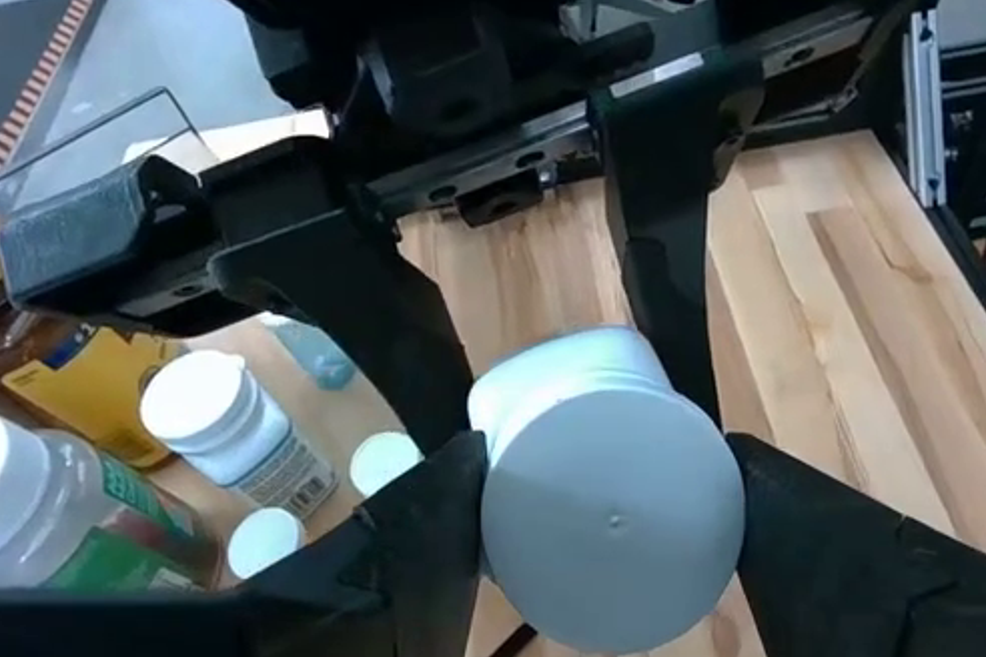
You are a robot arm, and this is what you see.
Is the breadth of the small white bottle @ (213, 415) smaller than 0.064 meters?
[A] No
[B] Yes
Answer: [B] Yes
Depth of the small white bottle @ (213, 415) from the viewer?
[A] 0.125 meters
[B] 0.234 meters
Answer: [B] 0.234 meters
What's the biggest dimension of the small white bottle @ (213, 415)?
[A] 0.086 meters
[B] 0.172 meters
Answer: [A] 0.086 meters
